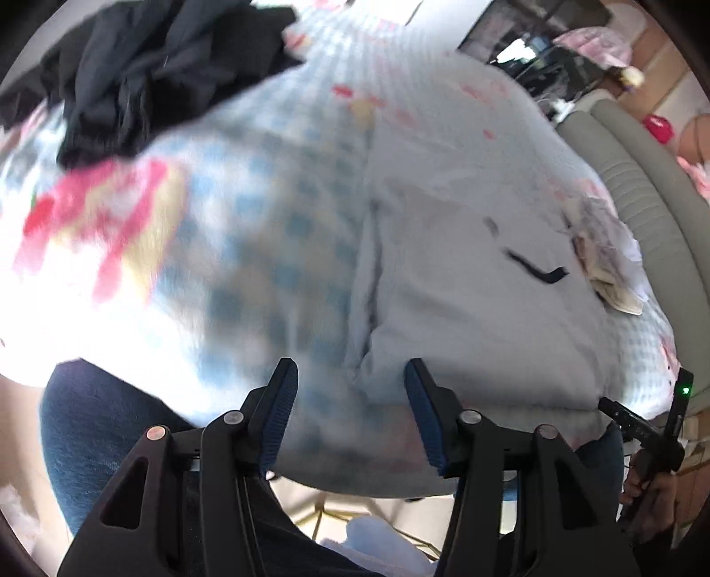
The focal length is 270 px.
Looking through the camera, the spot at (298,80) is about 273 mm away.
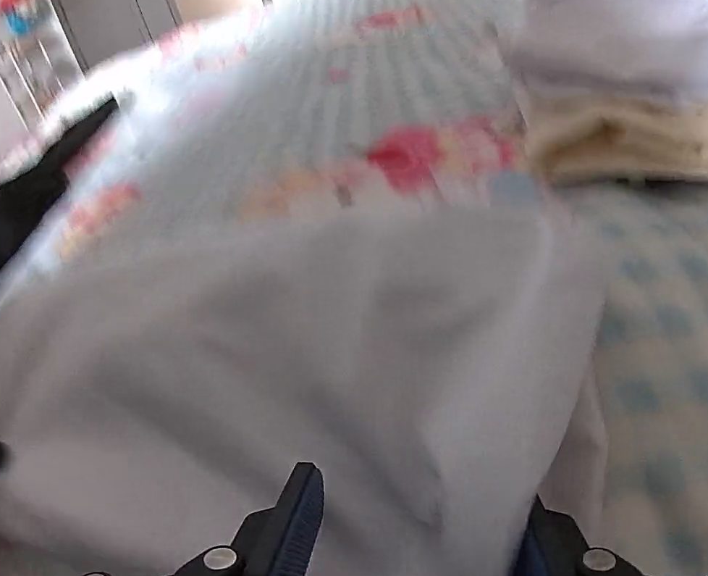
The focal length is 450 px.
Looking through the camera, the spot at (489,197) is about 252 mm away.
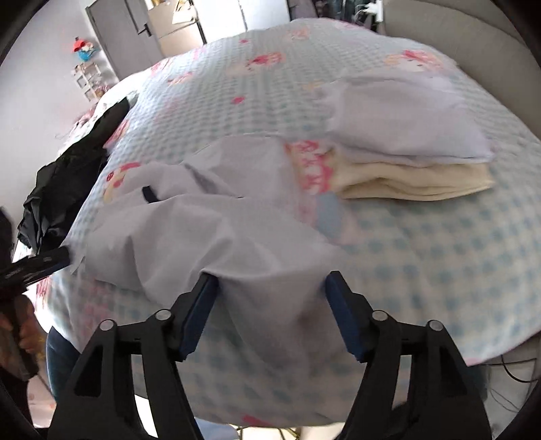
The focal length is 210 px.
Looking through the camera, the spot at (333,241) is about 192 mm away.
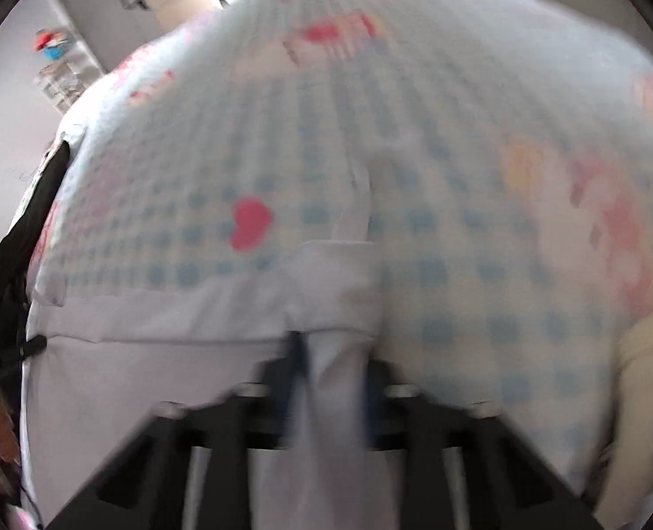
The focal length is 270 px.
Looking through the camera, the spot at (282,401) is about 78 mm away.
